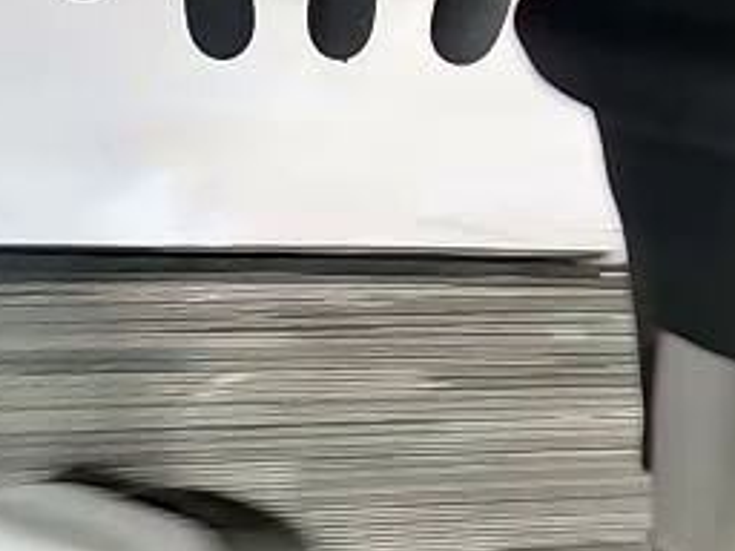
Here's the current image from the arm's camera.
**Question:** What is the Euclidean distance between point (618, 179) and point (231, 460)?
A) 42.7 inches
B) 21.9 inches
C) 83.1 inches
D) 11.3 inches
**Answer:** B) 21.9 inches

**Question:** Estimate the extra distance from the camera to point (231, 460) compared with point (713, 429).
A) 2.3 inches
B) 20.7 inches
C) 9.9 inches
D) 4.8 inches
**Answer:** B) 20.7 inches

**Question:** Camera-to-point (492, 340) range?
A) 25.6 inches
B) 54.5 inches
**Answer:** A) 25.6 inches

